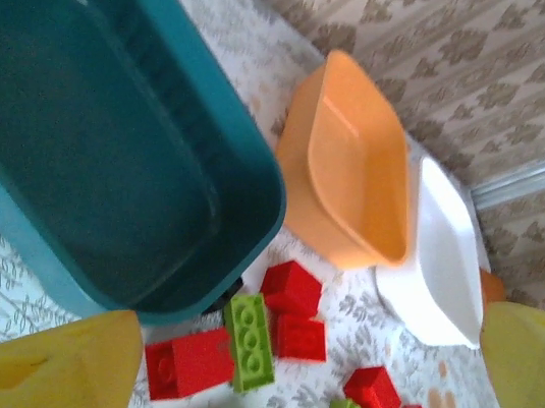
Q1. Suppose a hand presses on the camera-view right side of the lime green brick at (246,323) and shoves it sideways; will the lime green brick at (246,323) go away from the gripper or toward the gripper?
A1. away from the gripper

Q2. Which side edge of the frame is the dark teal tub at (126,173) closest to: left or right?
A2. left

